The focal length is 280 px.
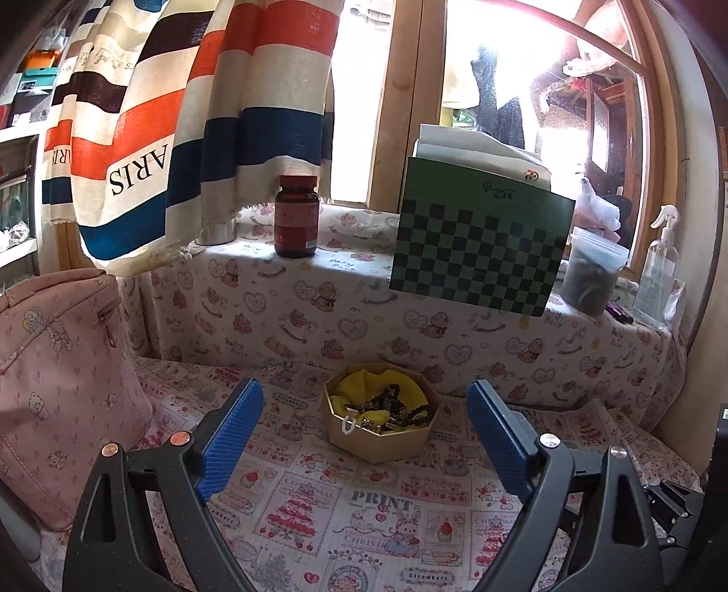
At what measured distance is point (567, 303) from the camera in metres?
0.317

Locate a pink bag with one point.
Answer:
(59, 387)

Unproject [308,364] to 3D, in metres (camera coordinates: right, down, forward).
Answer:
(-0.073, 0.083, 0.371)

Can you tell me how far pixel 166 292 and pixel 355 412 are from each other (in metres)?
0.350

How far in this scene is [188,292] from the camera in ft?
1.213

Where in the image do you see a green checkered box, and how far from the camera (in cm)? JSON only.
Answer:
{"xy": [478, 255], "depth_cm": 25.0}

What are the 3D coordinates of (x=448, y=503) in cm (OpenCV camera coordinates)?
(8.0, 18.3, 20.1)

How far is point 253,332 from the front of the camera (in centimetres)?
36.8

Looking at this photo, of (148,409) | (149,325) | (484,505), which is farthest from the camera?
(149,325)

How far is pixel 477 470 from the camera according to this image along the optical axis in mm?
235

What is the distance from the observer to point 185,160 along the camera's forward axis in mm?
221

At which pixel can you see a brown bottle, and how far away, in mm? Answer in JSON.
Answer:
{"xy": [297, 216], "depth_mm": 315}

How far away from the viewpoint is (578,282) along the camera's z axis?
0.968 feet

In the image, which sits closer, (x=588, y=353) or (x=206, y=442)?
(x=206, y=442)

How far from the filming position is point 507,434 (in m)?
0.071

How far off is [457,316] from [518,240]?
112 mm

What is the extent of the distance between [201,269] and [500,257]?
37.3 centimetres

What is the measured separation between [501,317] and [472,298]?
0.191 ft

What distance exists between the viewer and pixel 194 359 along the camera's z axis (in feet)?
1.366

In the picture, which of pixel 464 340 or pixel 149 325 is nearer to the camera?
pixel 464 340
